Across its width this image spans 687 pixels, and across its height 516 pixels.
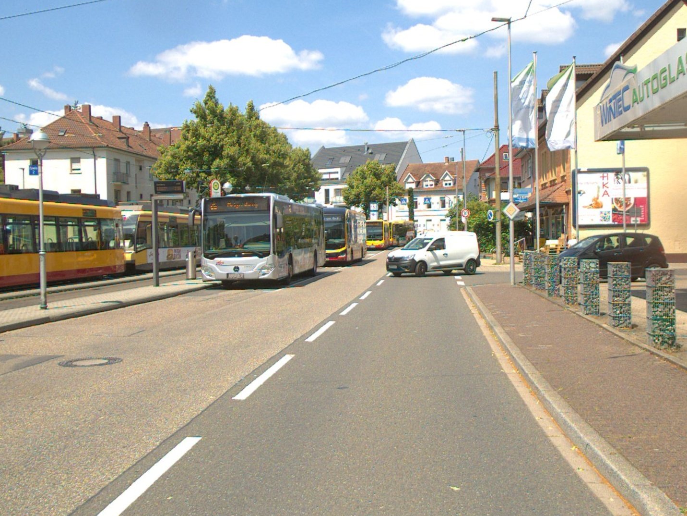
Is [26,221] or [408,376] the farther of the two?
[26,221]

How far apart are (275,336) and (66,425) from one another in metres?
6.03

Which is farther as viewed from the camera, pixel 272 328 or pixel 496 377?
pixel 272 328

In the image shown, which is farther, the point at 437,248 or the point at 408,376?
the point at 437,248

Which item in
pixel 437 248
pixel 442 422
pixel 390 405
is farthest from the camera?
pixel 437 248

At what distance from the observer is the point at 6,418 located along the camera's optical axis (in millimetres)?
6744

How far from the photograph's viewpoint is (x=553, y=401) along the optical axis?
7.16 meters

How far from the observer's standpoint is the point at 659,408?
6587mm

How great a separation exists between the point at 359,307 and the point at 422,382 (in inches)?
369

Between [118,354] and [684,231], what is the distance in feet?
115

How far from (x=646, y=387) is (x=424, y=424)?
247cm

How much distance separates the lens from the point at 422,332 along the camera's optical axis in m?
13.1

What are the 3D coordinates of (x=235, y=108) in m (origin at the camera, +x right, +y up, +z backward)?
(-9.92, 13.13, -71.25)

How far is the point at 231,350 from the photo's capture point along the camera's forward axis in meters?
10.8

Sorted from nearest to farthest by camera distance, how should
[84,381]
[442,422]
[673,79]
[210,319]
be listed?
[442,422]
[84,381]
[673,79]
[210,319]

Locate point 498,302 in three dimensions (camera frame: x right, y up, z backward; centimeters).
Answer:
(356, -98, -1772)

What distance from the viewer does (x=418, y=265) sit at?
31774mm

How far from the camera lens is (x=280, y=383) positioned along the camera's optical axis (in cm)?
830

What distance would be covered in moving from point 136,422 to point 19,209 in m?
21.6

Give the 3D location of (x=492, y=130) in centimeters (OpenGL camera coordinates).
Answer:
(827, 673, -4272)

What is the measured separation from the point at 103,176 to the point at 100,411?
70501 mm

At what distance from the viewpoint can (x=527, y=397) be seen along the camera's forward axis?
766 centimetres

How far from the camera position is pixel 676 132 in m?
18.3
